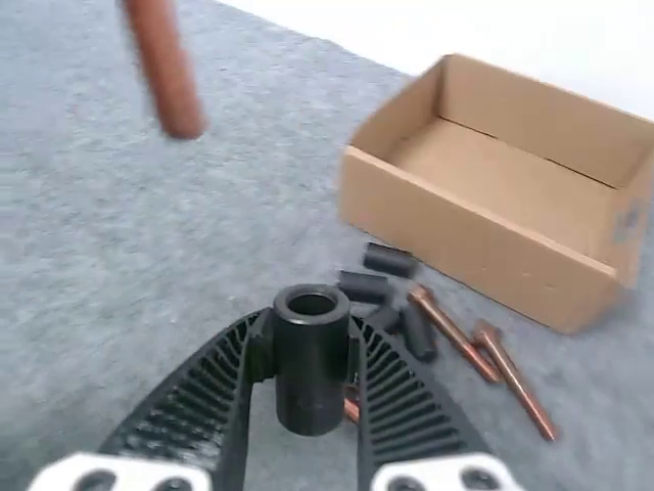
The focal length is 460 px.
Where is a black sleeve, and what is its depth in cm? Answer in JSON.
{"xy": [311, 377], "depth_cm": 12.3}
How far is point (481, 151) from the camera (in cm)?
43.2
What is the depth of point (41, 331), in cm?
28.3
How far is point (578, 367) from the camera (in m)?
0.296
